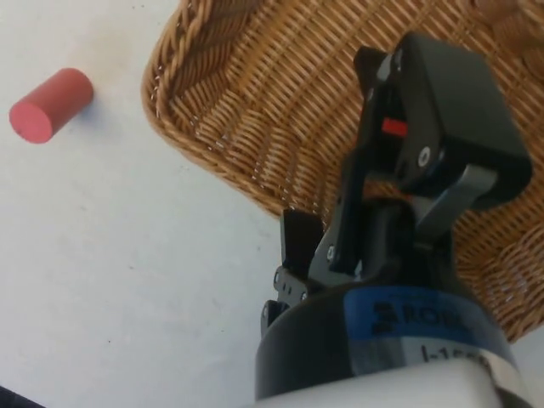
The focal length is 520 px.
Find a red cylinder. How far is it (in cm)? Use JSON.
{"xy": [52, 105], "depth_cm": 32.5}
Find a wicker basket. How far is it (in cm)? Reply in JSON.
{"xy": [256, 110], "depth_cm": 34.4}
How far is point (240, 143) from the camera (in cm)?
32.6
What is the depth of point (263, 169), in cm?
32.8
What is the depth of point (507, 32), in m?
0.279
